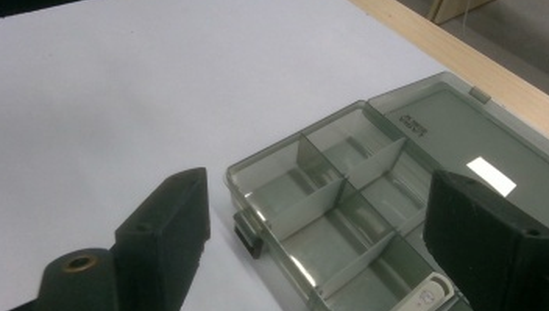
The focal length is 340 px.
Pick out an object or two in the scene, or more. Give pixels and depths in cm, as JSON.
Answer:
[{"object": "box", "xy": [284, 168], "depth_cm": 26.5}]

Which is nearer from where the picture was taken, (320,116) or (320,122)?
(320,122)

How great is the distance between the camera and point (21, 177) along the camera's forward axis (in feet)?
0.855

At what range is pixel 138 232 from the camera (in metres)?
0.066

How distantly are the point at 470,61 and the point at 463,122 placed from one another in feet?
0.491

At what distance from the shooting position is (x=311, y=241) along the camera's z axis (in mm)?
237

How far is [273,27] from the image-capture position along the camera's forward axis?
0.397 m

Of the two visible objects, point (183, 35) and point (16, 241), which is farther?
point (183, 35)

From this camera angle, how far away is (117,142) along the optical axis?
0.285m

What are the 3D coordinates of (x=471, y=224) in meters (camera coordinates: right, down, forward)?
(0.046, 0.016, 0.077)

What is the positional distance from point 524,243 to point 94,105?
33.0cm

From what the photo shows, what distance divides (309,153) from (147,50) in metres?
0.221

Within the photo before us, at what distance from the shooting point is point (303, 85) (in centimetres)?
34.0

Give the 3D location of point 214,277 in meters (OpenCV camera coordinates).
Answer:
(-0.039, 0.080, 0.220)

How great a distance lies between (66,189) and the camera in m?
0.256

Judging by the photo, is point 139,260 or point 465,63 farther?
point 465,63

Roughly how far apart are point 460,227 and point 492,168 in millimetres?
246

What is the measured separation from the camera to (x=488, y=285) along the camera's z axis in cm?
7.1
